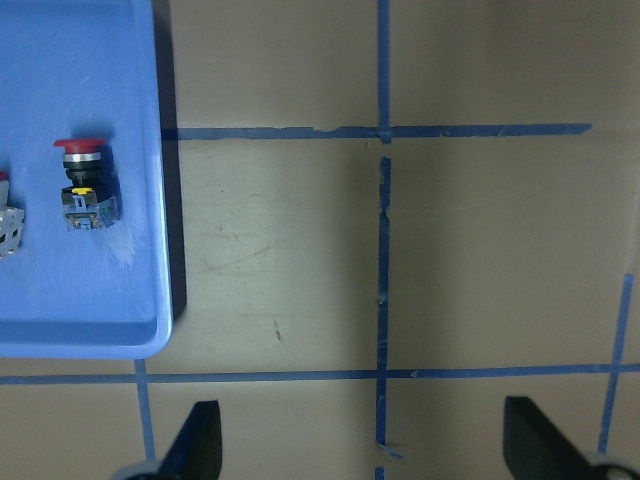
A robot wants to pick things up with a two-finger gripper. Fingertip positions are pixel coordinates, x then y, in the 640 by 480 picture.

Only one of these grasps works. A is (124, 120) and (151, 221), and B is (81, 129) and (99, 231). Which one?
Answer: B

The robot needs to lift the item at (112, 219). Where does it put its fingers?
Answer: [[62, 184], [120, 180]]

